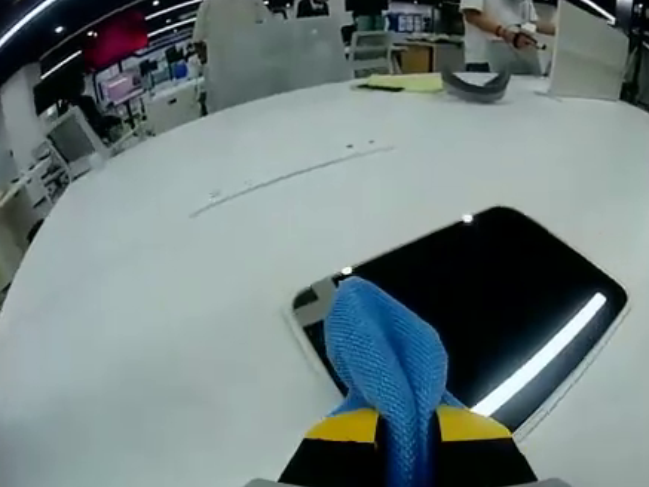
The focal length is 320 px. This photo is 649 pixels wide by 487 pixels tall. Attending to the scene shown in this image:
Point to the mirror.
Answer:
[478,299]

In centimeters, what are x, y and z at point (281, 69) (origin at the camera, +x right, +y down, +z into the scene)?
(-16.8, -56.0, 90.4)

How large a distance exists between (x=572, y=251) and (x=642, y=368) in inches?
4.82

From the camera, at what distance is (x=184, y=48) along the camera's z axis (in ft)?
15.455

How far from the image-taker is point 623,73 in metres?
0.799

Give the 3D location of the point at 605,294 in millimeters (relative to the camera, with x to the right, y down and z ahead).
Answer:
(211, 36, 166)

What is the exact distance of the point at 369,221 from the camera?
28.8 cm

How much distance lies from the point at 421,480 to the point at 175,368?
0.607 ft

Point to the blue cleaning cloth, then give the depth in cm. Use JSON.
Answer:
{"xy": [385, 351], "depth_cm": 11.4}

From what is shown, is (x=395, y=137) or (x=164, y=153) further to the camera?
(x=164, y=153)

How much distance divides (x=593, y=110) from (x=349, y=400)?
108.3cm

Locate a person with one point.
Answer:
(498,5)

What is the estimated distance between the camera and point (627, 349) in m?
0.130

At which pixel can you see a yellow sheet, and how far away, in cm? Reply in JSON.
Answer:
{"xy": [403, 82], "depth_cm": 81.6}

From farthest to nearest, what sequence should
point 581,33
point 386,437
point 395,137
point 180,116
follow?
1. point 180,116
2. point 581,33
3. point 395,137
4. point 386,437

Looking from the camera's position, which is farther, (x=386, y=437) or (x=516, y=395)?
(x=516, y=395)

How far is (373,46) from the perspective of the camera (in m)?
2.568

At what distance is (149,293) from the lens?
0.265 meters

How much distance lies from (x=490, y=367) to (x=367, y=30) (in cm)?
415.9

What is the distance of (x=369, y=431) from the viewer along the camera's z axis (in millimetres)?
81

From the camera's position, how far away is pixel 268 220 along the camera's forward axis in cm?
31.8

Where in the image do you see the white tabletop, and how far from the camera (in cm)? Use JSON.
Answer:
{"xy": [144, 351], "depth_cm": 21.2}
